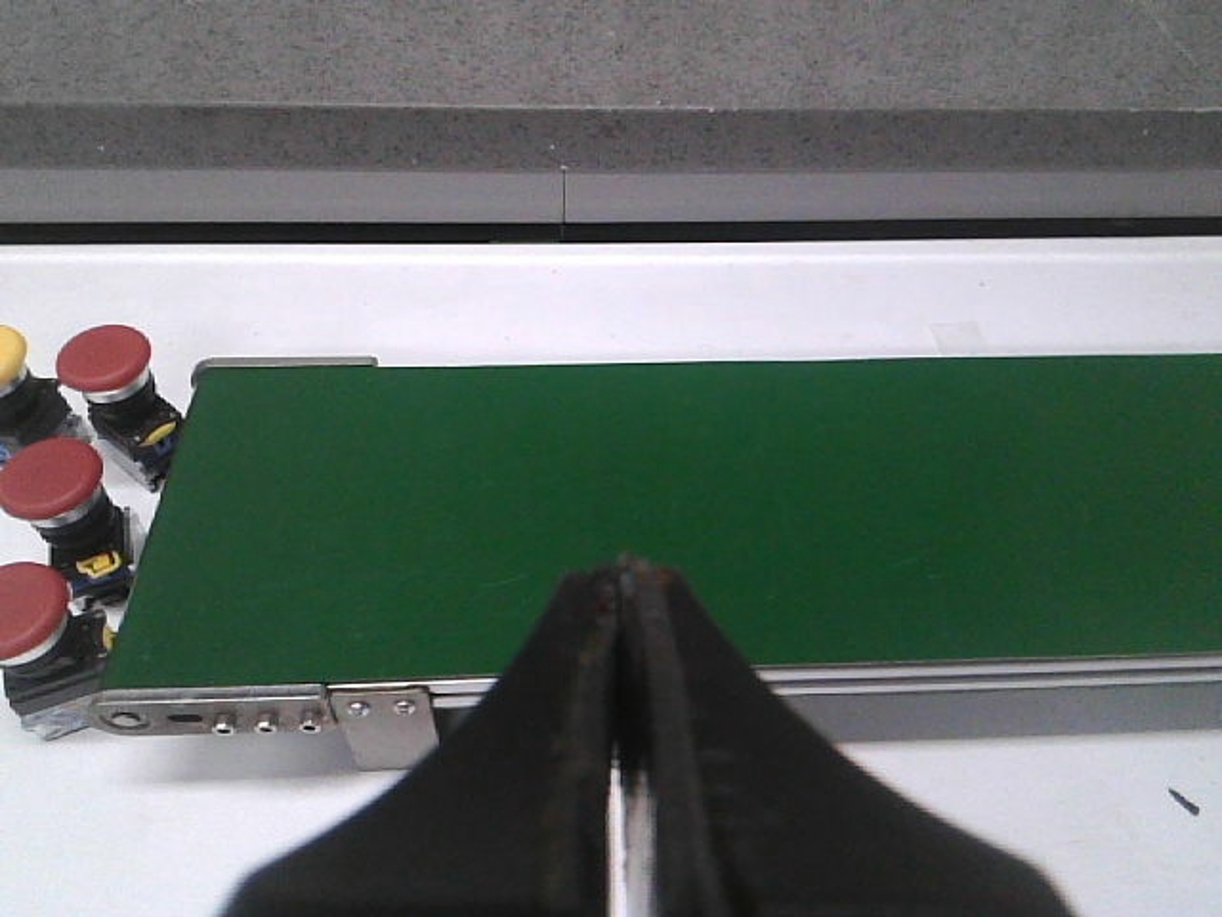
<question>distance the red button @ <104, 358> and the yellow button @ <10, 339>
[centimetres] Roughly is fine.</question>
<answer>4 centimetres</answer>
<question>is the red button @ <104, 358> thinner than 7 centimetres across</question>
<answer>Yes</answer>
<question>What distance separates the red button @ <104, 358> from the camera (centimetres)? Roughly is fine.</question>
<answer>40 centimetres</answer>
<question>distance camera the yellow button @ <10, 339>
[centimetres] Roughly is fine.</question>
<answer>41 centimetres</answer>
